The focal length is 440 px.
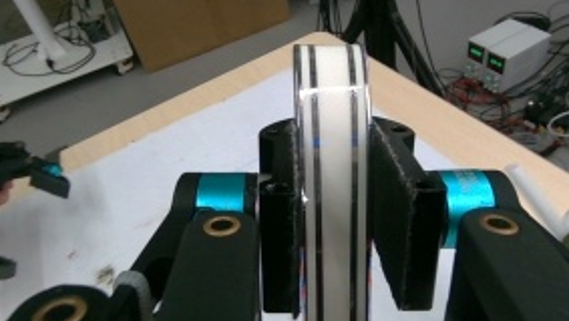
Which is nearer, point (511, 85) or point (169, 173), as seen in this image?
point (169, 173)

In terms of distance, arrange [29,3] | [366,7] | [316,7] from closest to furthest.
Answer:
[366,7] < [29,3] < [316,7]

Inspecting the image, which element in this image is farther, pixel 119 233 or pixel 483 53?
pixel 483 53

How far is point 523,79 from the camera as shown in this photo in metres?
1.45

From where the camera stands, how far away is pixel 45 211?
489 millimetres

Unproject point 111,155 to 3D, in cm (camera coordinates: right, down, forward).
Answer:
(-21.3, -0.7, 53.9)

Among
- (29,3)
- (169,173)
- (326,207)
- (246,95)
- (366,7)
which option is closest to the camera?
(326,207)

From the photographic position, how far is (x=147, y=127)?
596mm

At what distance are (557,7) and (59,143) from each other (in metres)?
2.09

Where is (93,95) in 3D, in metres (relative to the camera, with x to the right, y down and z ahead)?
(-0.824, -0.283, 1.876)

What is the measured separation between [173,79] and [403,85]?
145.6cm

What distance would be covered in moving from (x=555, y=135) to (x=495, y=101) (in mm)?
215

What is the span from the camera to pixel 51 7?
6.896ft

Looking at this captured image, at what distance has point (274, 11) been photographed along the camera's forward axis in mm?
2007

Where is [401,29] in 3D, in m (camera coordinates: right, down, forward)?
(0.380, -0.430, 1.403)

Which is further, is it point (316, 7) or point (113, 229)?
point (316, 7)

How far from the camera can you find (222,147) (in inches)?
20.18

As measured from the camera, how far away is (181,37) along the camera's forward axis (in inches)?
74.53

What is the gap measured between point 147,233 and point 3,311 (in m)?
0.14

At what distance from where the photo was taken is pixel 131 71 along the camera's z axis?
1.97 meters

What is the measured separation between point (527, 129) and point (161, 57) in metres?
1.46

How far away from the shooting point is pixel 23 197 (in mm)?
512

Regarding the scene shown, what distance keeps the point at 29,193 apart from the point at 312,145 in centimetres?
52.8
